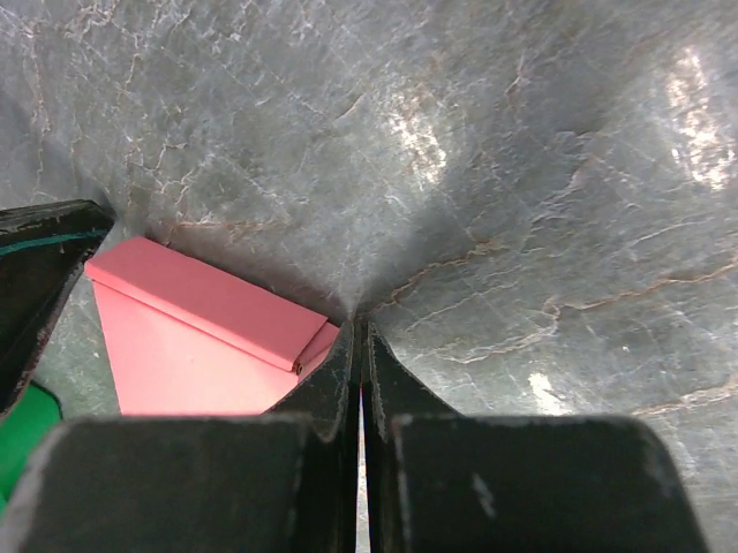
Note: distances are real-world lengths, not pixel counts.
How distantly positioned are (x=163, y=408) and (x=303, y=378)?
0.107 metres

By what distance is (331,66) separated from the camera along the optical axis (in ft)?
0.362

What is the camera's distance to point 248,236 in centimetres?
15.0

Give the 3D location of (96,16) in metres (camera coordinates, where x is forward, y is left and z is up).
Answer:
(0.128, 0.078, 0.075)

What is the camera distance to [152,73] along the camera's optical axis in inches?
5.13

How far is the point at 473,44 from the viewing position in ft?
0.316

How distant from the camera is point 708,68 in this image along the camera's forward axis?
8.4 centimetres

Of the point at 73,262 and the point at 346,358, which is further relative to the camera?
the point at 73,262

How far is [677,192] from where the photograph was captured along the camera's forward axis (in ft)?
0.317

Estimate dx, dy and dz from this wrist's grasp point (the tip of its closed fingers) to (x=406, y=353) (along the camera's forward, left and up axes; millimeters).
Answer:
(1, -15, -7)

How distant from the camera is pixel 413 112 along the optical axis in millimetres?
109

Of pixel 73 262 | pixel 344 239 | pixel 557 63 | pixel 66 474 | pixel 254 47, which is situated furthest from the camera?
pixel 73 262

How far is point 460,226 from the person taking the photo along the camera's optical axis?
12.0cm

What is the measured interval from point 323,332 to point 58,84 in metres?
0.119

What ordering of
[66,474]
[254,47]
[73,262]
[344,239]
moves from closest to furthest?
[66,474] → [254,47] → [344,239] → [73,262]

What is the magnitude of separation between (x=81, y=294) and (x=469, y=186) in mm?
187

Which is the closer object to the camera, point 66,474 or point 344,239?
point 66,474

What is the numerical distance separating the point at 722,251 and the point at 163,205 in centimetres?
16.3

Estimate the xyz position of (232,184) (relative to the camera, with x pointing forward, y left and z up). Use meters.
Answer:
(0.141, 0.042, 0.029)

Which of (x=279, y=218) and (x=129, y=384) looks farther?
(x=129, y=384)

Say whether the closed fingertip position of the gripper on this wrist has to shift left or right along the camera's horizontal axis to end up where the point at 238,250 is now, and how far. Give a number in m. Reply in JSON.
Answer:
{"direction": "left", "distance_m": 0.042}

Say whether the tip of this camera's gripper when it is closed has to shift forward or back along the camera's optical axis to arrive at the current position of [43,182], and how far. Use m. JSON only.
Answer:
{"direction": "forward", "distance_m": 0.026}

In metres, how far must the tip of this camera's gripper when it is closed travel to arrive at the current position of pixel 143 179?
0.091

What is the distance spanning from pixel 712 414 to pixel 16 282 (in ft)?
0.684

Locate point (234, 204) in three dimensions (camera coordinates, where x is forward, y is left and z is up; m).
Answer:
(0.145, 0.043, 0.023)

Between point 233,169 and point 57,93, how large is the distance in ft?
0.228

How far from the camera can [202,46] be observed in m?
0.120
